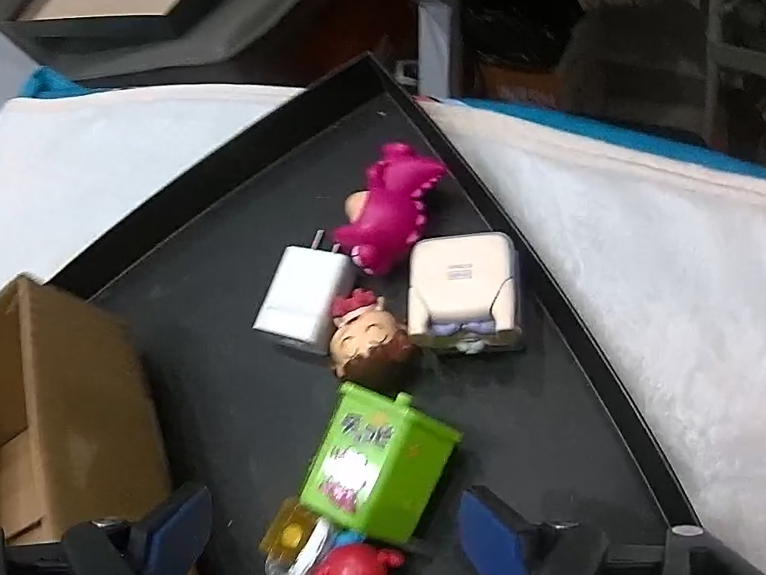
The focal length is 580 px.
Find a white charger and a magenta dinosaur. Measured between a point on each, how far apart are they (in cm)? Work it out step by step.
White charger: pixel (305, 301), depth: about 26.1 cm
Magenta dinosaur: pixel (391, 207), depth: about 24.7 cm
Gap in the image plane: about 5.5 cm
Depth gap = 26.1 - 24.7 = 1.4 cm
Straight-line distance = sqrt(gap in the image plane^2 + depth gap^2) = sqrt(5.5^2 + 1.4^2) = 5.7 cm
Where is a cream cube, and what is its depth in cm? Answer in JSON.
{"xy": [461, 293], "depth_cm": 20.7}
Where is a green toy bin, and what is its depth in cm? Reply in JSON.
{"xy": [379, 461], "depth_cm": 19.4}
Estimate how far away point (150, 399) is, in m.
0.305
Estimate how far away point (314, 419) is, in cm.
26.0
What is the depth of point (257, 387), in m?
0.279
